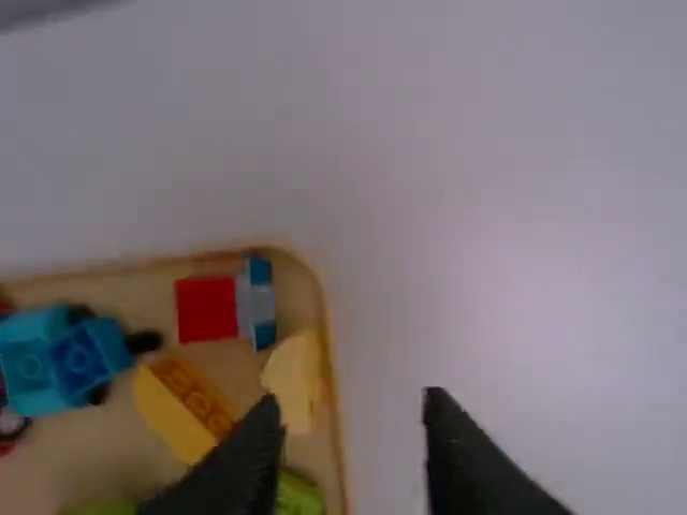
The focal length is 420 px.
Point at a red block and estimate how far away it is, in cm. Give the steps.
Location: (206, 299)
Edges: (204, 277), (209, 340)
Span in pixels = √((209 - 204)² + (340 - 277)²) = 63 px
Actual span ≈ 3.2 cm
Distance from the camera = focal length · actual span / span in pixels = 420 · 3.2 / 63 = 21.3 cm
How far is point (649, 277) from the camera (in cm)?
20.7
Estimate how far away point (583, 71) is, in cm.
20.8
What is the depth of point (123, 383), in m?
0.249
